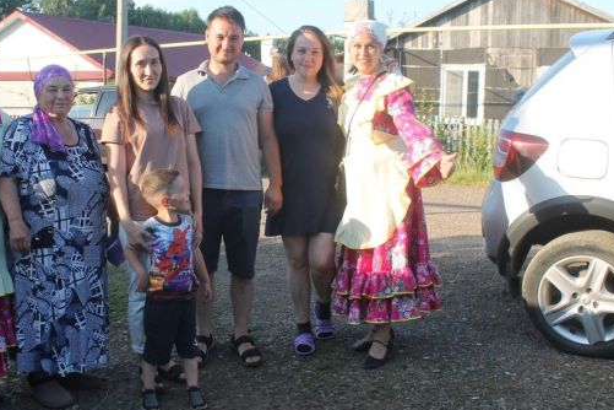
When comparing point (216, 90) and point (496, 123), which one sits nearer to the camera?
point (216, 90)

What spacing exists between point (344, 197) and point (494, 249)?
1015 mm

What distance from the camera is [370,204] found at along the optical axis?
4392mm

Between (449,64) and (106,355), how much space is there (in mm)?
15434

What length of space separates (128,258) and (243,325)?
1057 mm

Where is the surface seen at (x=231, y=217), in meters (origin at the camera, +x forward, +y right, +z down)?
(4.37, -0.42, 0.07)

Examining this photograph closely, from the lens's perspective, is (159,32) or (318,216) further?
(159,32)

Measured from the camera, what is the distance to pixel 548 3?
19.9 metres

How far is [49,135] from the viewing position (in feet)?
12.3

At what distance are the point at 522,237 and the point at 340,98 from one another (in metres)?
1.34

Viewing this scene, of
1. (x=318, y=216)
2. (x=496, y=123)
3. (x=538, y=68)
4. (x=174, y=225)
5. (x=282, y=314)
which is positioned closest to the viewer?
(x=174, y=225)

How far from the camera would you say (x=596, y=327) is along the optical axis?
450 centimetres

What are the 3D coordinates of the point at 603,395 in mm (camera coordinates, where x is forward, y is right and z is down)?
(4053, 1477, 951)

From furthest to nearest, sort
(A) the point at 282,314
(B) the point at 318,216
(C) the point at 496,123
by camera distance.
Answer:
(C) the point at 496,123 → (A) the point at 282,314 → (B) the point at 318,216

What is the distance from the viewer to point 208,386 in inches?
168

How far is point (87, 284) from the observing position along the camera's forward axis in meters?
3.92

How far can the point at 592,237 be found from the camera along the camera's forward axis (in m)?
4.51

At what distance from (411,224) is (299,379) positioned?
106 centimetres

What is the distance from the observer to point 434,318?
539 centimetres

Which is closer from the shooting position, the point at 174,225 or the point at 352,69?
the point at 174,225

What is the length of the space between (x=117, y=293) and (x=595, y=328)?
3.47 metres

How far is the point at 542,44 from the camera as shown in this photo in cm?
1859

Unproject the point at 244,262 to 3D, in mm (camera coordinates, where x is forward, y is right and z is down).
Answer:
(4488, -358, 325)
